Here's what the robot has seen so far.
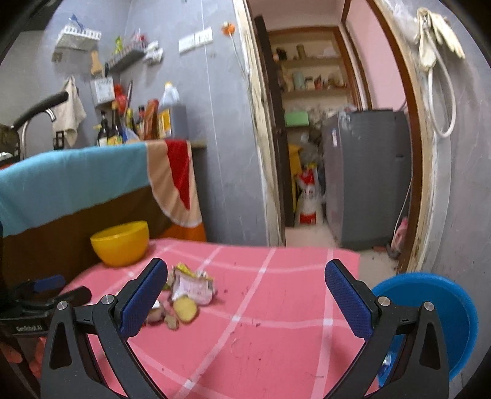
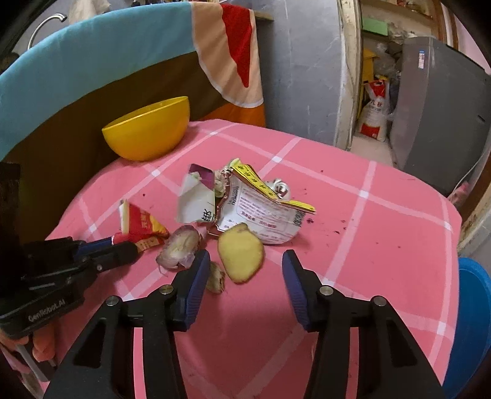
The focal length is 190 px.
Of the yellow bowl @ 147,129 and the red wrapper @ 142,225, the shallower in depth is the red wrapper.
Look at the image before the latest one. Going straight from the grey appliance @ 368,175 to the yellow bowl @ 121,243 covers 112.8 cm.
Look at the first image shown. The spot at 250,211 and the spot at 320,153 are 101.8 cm apart.
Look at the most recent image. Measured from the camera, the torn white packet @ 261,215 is 12.5 cm away.
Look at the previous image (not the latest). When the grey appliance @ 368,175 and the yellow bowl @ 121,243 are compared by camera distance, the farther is the grey appliance.
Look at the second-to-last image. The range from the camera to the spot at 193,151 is 74.7 cm.
